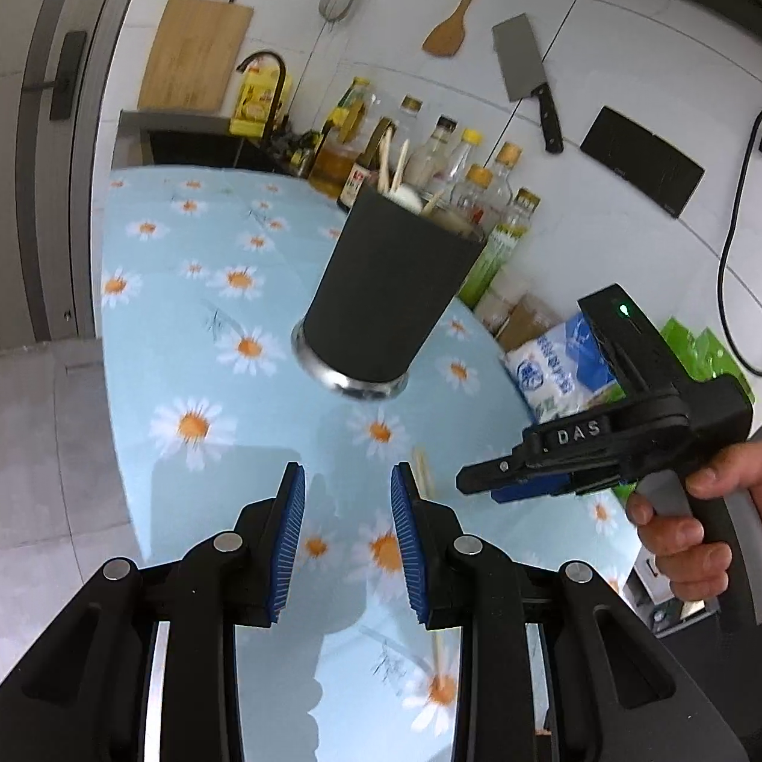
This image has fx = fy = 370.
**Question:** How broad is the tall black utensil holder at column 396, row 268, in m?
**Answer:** My estimate is 0.099 metres.

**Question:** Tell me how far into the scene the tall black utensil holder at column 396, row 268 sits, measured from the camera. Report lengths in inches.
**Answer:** Roughly 9.8 inches from the viewpoint.

